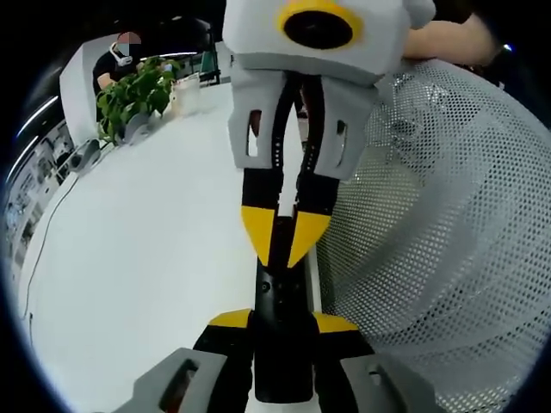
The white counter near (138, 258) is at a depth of 0.149 metres.
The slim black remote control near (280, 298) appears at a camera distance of 0.120 metres.
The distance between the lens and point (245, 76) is 0.070 metres.
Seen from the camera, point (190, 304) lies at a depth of 0.127 metres.
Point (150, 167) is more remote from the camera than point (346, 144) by 0.176 metres.
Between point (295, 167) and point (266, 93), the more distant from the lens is point (295, 167).
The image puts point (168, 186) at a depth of 0.225 metres.
